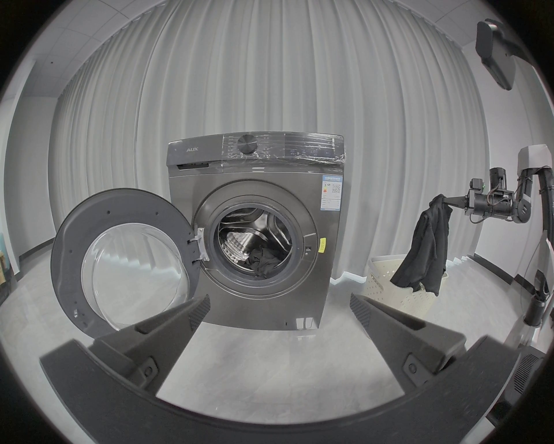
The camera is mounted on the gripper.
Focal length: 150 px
Estimate the depth separation of the drum at (254,239) relative to pixel (329,268). (in cm) Just the number.
=> 29.5
how far is it the drum at (254,239) to pixel (239,259)
(in cm) Just the number.
=> 14.5
How far would I have to move to get from pixel (329,268) to pixel (246,338) in a straight line, in cm? Just the number.
=> 52.2
Guess how far pixel (365,163) is from the lens. (in cm) Just the number.
=> 83.1
